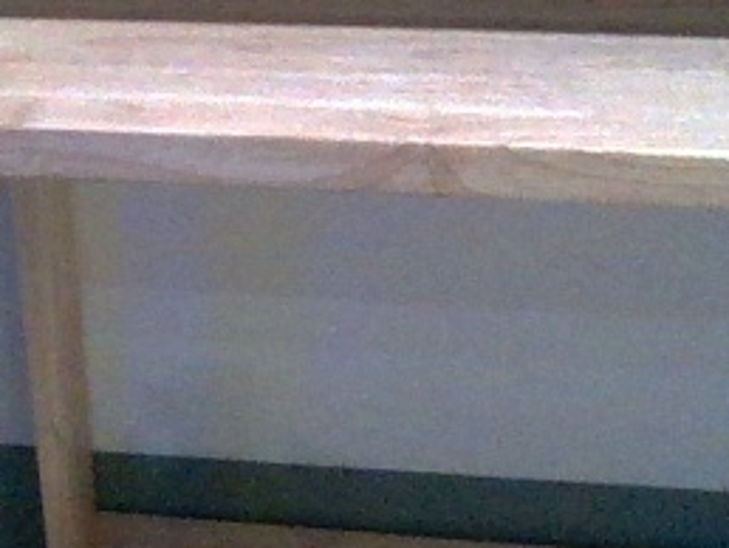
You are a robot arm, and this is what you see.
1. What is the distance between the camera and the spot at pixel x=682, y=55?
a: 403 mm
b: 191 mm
a
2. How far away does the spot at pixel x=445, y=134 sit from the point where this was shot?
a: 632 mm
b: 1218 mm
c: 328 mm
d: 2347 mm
c
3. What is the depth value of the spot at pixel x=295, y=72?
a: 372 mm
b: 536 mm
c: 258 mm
a
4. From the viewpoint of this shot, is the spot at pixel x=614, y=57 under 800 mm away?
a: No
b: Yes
b
